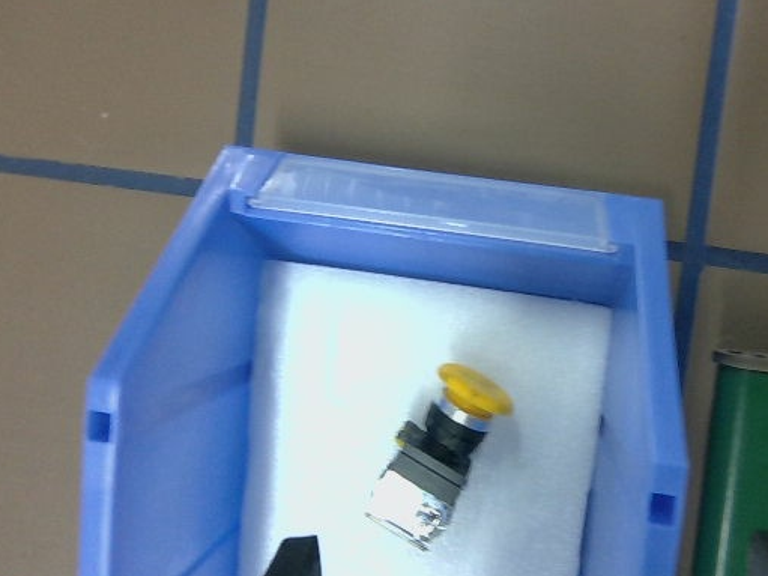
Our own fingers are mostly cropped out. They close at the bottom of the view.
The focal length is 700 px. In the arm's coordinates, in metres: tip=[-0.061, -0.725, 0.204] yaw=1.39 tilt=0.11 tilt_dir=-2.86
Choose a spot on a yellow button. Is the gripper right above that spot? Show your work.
Yellow button: pixel (472, 391)
Going straight down, the gripper lands at: (522, 413)
Error right in the image ≈ -0.021 m
Error up in the image ≈ 0.016 m
Image right, in the arm's axes = (cos(yaw), sin(yaw)) = (cos(1.39), sin(1.39)) = (0.180, 0.984)
Image up, in the arm's axes = (-sin(yaw), cos(yaw)) = (-0.984, 0.180)
Move = error right · image right + error up · image up = -0.021 · (0.180, 0.984) + 0.016 · (-0.984, 0.180) = (-0.020, -0.018) m
New position = tip + move = (-0.061, -0.725) + (-0.020, -0.018) = (-0.081, -0.743) m
Distance to move = √((-0.020)² + (-0.018)²) = 0.027 m
Lined up (within 0.02 m)? 0.027 ≥ 0.02, so no
